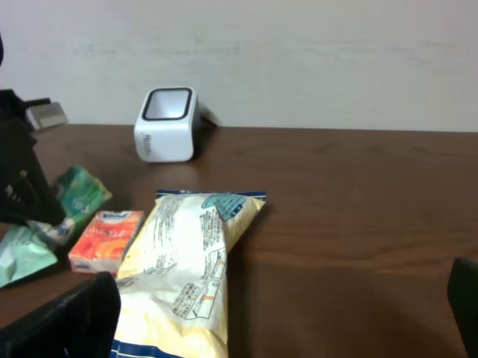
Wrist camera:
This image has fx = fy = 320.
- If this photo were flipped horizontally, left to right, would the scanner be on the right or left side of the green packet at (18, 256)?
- Left.
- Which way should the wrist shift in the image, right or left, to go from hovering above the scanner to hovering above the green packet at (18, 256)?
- Left.
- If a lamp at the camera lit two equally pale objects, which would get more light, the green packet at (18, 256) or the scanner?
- The green packet.
